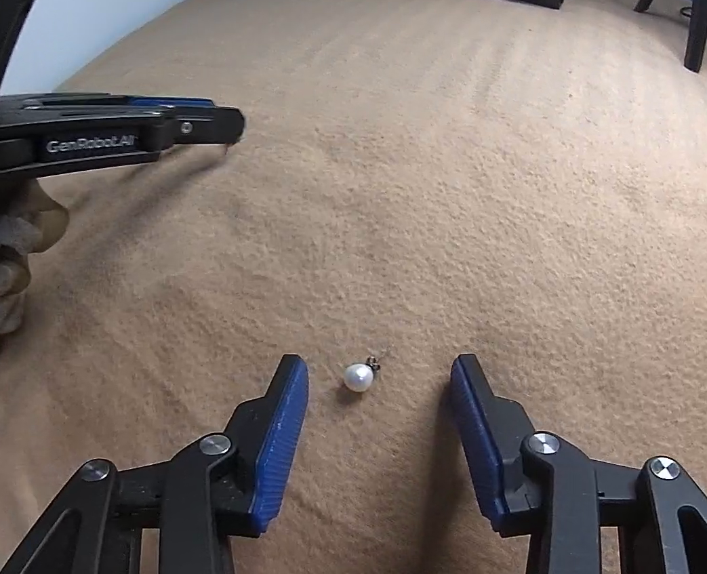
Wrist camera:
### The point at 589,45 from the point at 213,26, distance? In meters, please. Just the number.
0.359

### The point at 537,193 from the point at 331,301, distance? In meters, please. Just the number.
0.103

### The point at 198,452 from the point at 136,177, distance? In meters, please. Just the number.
0.215

